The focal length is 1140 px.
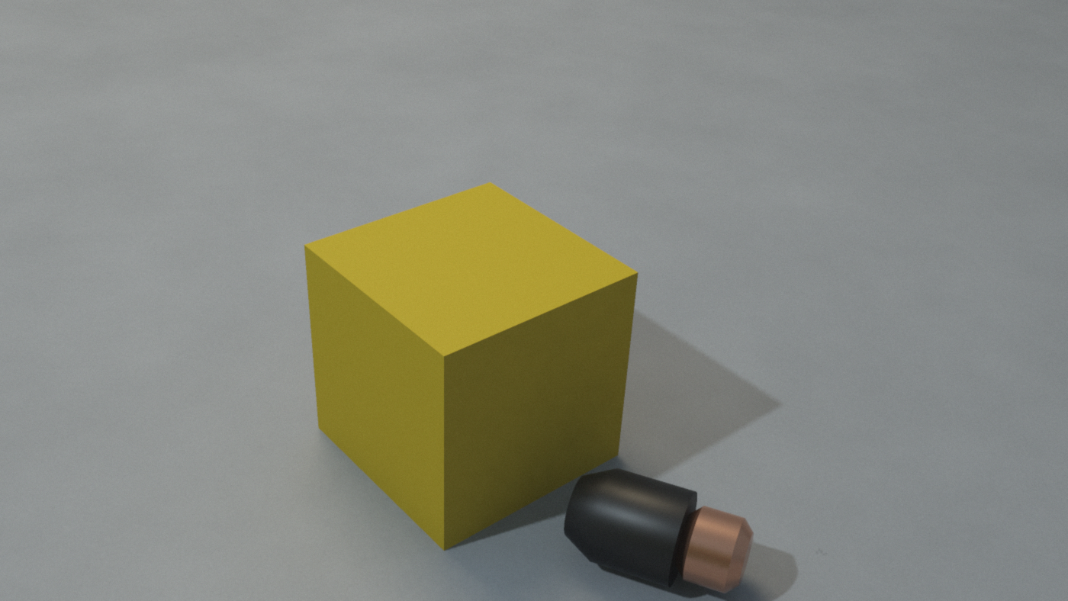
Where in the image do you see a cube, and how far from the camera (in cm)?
(469,355), 23.1 cm

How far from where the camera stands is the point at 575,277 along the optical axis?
0.253 meters

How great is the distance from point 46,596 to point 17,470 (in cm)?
4.4

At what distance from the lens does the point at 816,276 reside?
14.24 inches

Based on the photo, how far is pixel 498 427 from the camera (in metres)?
0.248

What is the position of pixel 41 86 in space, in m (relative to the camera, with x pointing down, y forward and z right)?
(-0.087, 0.460, -0.200)

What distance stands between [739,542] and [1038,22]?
1.476ft

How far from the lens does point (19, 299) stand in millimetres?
332

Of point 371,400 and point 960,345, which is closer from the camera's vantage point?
point 371,400

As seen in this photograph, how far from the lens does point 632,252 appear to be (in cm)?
37.0

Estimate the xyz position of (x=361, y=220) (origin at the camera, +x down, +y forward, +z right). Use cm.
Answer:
(-2.7, 37.9, -5.7)

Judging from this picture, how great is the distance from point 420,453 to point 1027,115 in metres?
0.346

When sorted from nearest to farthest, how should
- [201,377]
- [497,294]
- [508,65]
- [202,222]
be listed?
[497,294] < [201,377] < [202,222] < [508,65]

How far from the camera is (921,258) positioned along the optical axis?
0.374m

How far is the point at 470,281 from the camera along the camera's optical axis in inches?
9.81

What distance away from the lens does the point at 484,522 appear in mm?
260

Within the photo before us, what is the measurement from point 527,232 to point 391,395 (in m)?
0.051

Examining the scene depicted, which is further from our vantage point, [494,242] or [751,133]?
[751,133]
